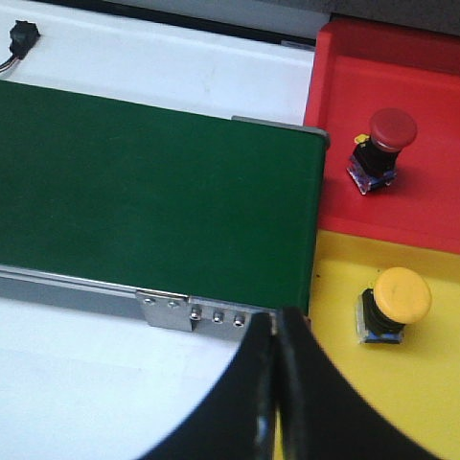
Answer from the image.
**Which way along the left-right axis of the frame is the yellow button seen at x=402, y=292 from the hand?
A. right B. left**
A

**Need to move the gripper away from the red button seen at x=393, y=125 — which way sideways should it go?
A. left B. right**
A

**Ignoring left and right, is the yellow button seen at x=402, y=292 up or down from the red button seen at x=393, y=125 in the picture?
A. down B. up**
A

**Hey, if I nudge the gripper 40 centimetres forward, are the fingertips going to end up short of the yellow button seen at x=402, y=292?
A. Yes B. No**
B

